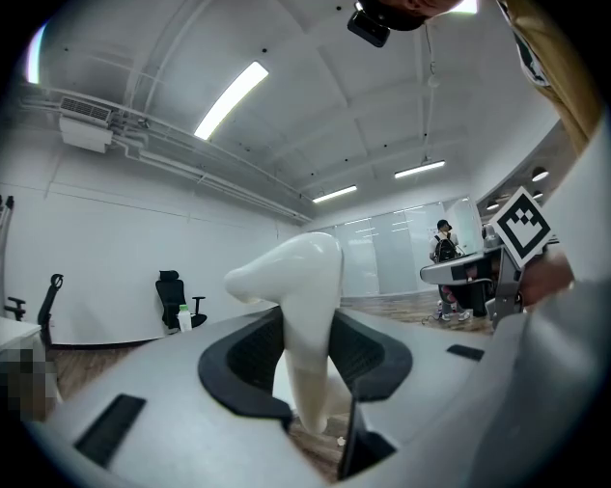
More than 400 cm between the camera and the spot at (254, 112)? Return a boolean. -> false
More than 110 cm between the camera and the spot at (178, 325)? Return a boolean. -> true
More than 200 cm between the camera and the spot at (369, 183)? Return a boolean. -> true
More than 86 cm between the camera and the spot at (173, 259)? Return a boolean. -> true
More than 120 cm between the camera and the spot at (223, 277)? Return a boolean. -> true
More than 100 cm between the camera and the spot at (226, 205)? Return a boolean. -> true
